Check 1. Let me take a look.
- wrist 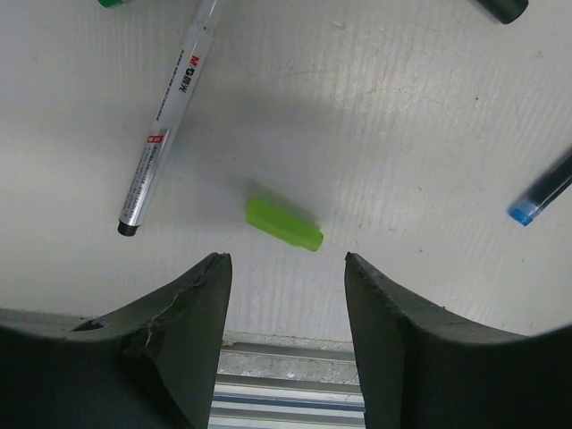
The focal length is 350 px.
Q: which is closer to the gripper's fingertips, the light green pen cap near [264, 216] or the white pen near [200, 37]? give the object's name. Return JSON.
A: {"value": "light green pen cap"}
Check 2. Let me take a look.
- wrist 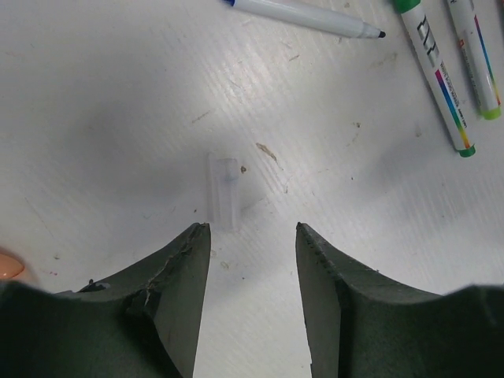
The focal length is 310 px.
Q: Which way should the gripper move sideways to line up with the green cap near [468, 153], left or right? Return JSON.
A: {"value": "right"}
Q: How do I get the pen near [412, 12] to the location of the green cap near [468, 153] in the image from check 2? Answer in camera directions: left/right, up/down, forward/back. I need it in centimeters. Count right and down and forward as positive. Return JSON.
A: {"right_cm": 5.4, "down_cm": 6.9, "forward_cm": 3.6}
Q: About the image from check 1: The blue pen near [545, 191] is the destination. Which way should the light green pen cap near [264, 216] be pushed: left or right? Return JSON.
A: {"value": "right"}
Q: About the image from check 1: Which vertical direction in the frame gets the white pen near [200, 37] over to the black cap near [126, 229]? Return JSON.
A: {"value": "down"}
